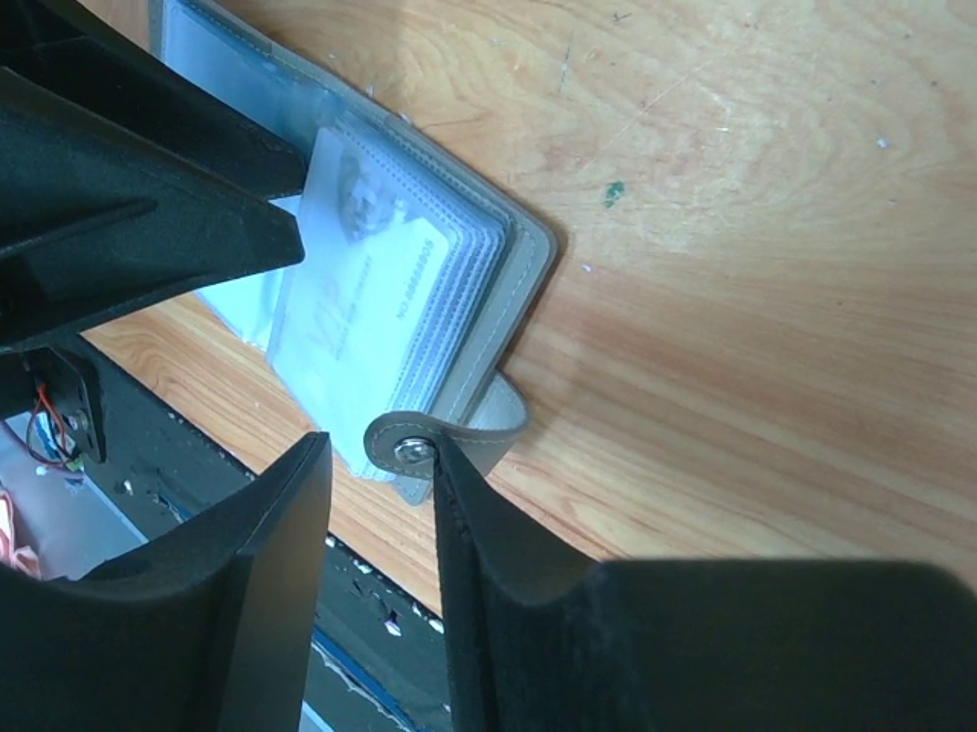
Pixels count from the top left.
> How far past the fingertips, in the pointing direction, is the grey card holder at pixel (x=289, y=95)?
9.0cm
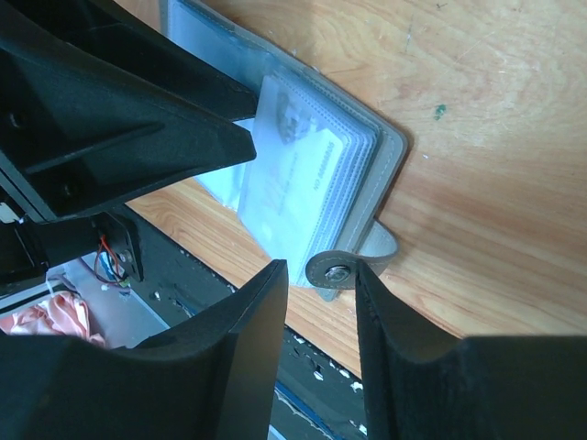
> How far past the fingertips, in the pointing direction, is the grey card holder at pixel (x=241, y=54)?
9.1cm
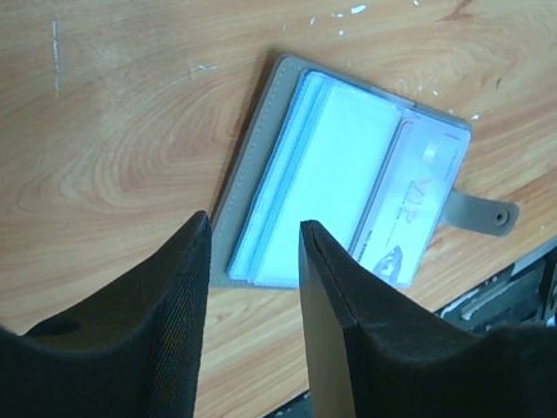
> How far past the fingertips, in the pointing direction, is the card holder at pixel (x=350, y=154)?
8.0cm
